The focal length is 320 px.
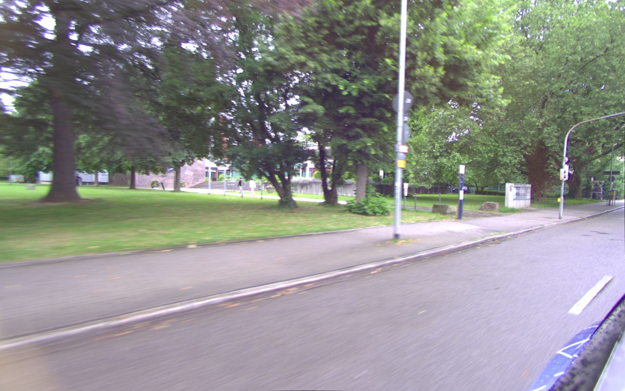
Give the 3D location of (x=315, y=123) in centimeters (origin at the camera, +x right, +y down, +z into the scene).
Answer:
(31, -280, 1386)

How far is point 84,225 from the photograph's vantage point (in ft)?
29.7

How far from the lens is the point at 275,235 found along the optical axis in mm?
8676

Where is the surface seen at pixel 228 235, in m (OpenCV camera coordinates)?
(-2.00, 1.05, 8.04)

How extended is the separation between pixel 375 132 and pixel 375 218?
11.6ft

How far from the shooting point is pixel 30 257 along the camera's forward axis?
18.1 ft

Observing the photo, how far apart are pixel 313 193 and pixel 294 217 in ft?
91.2

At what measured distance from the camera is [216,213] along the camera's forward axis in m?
13.1

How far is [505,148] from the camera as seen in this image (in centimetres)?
2897

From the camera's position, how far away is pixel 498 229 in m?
12.3

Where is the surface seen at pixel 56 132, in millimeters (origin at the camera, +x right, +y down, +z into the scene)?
(-11542, -2627, 14810)

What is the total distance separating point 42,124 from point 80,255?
42.9ft

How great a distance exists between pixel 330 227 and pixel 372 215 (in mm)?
3918

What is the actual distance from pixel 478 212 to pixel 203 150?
17.1 m

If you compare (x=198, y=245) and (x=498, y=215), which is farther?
(x=498, y=215)

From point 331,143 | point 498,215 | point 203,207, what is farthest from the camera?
point 498,215

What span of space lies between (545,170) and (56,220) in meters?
36.5

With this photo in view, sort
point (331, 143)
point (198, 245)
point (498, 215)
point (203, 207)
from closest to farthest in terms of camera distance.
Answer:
1. point (198, 245)
2. point (331, 143)
3. point (203, 207)
4. point (498, 215)

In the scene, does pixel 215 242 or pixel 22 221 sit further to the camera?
pixel 22 221

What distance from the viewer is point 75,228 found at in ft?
27.1

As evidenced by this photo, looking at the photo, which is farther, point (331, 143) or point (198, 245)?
point (331, 143)

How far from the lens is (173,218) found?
11.3 metres

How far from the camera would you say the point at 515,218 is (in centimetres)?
1722
